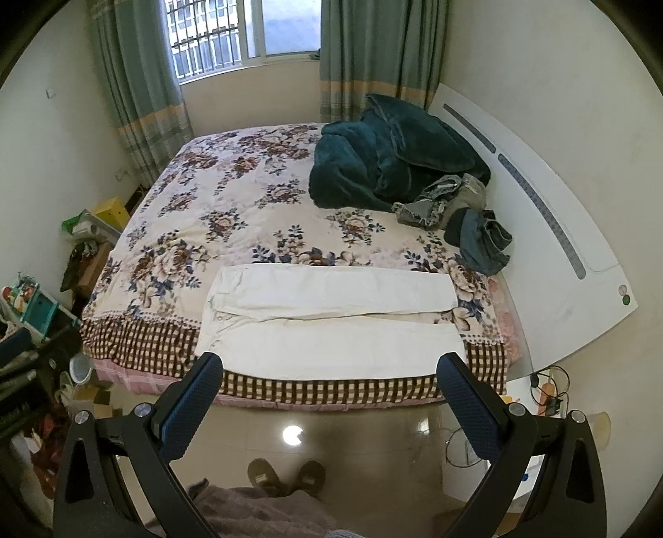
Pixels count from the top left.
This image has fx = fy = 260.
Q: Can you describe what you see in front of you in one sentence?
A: I see a bedroom with a bed covered in a floral sheet, with a white garment near the front edge, a dark teal blanket and some clothes by the white headboard, and a curtained window behind.
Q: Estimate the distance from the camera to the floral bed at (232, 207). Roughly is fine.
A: 928 millimeters, roughly.
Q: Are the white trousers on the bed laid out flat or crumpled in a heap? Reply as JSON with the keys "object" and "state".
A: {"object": "white trousers", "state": "laid out flat"}
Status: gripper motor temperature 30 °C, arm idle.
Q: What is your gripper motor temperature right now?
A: My gripper motor temperature is 30 °C.
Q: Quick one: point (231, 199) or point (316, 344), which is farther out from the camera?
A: The more distant is point (231, 199).
